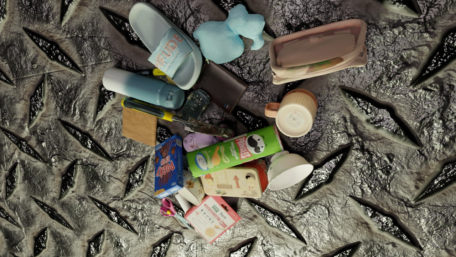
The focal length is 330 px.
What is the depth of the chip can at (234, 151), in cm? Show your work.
Edge pixels: (188, 166), (279, 137)
Actual size parallel to the image plane ≈ 23.5 cm
Size in the image = √((279 - 188)² + (166 - 137)²) = 96 px
Depth = focal length · actual size / size in the image = 330 · 23.5 / 96 = 80.8 cm
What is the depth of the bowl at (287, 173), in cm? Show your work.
Edge pixels: (267, 170), (313, 170)
Actual size parallel to the image plane ≈ 11.2 cm
Size in the image = 313 - 267 = 46 px
Depth = focal length · actual size / size in the image = 330 · 11.2 / 46 = 80.3 cm
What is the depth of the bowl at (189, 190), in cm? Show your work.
Edge pixels: (183, 170), (198, 205)
Actual size parallel to the image plane ≈ 10.5 cm
Size in the image = √((198 - 183)² + (205 - 170)²) = 38 px
Depth = focal length · actual size / size in the image = 330 · 10.5 / 38 = 91.2 cm
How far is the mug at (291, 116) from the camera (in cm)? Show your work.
Edge pixels: (264, 112), (316, 112)
Actual size parallel to the image plane ≈ 11.7 cm
Size in the image = 316 - 264 = 52 px
Depth = focal length · actual size / size in the image = 330 · 11.7 / 52 = 74.2 cm
